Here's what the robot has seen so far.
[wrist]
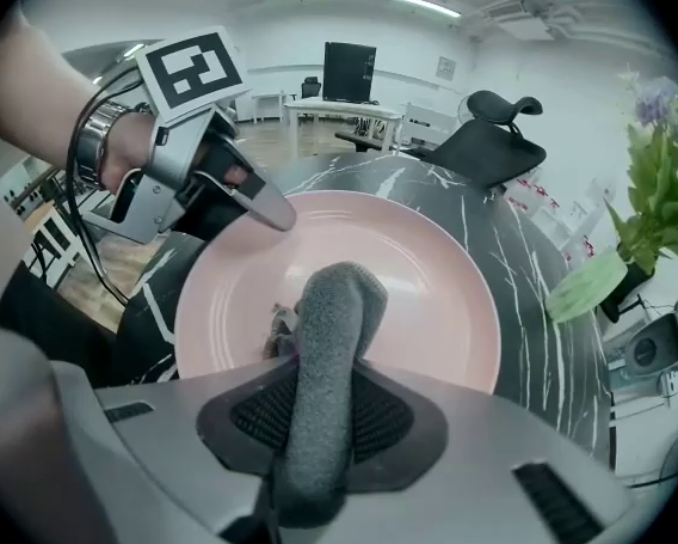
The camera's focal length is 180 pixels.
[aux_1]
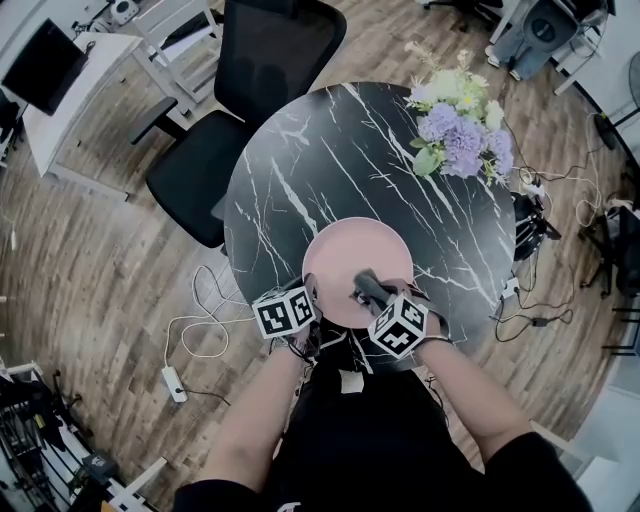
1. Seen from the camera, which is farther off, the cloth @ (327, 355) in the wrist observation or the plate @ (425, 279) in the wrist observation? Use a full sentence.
Between the cloth @ (327, 355) in the wrist observation and the plate @ (425, 279) in the wrist observation, the greater distance from the camera belongs to the plate.
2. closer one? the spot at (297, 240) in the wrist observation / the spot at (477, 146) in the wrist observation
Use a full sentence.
The nearer to the camera, of the spot at (297, 240) in the wrist observation and the spot at (477, 146) in the wrist observation, is the spot at (297, 240) in the wrist observation.
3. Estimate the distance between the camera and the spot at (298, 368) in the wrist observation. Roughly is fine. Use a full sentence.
The camera sees the spot at (298, 368) in the wrist observation at a depth of 3 inches.
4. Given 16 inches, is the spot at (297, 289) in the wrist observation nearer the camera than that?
yes
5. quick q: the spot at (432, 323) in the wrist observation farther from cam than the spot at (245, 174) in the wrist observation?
yes
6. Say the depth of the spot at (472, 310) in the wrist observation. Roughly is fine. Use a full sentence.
The camera is separated from the spot at (472, 310) in the wrist observation by 5 inches.
